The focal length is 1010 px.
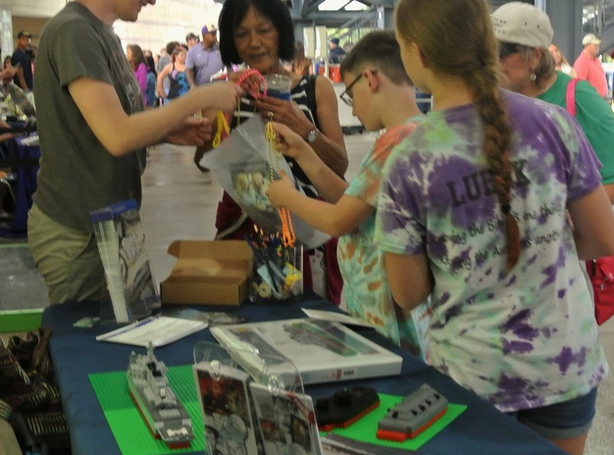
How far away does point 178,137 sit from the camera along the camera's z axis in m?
2.53

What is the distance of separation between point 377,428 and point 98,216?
918mm

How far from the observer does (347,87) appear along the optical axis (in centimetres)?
264

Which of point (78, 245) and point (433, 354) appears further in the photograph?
point (78, 245)

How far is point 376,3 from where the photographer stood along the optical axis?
65.2 feet

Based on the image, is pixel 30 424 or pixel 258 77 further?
pixel 258 77

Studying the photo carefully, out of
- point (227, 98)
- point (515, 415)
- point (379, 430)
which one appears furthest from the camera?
point (227, 98)

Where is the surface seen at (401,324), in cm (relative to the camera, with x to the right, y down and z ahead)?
(22, 22, 234)

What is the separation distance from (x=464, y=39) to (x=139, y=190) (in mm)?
1085

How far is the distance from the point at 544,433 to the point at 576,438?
0.30ft

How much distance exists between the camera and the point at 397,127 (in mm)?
2161

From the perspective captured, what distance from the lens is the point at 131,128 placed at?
2302mm

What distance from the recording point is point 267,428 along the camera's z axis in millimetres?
1331

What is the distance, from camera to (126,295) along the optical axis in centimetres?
239

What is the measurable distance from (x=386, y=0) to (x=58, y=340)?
17.4 m

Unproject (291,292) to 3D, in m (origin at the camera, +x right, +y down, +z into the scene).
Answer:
(-0.04, 0.17, 2.63)

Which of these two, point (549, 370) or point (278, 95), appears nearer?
point (549, 370)

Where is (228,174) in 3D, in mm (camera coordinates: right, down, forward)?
(-201, -136, 2555)

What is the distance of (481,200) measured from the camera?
1849mm

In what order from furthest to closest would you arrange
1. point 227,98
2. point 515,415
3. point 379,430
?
point 227,98
point 515,415
point 379,430

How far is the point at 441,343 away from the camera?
1983mm

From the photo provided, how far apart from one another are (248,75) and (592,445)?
7.20ft

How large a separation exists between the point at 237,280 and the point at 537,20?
3.67ft
